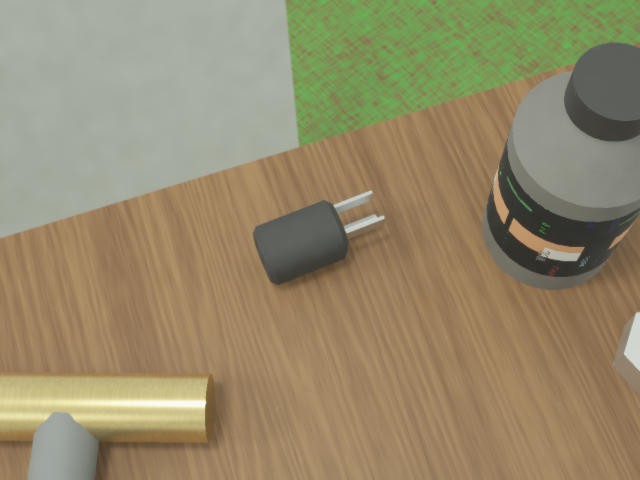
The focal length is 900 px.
What's the camera-distance offset of pixel (358, 56) beyond the plug @ (309, 238)? Roughly is fine. 105 centimeters
What's the camera-distance offset of pixel (365, 269) beyond the bottle @ (569, 172)? Roughly is fine. 8 centimeters
Which one is closer up, pixel (634, 378) or pixel (442, 146)? Pixel (634, 378)
does pixel (627, 330) exceed 70 centimeters in distance from the camera No
How far is pixel (322, 239) from me, looking through this camera? Roughly is fine. 37 centimeters
need distance pixel (365, 269) to the bottle @ (569, 172)
Roughly is fine. 11 centimeters
How far off is pixel (541, 190) from whoever took this picture? Roughly is fine. 32 centimeters
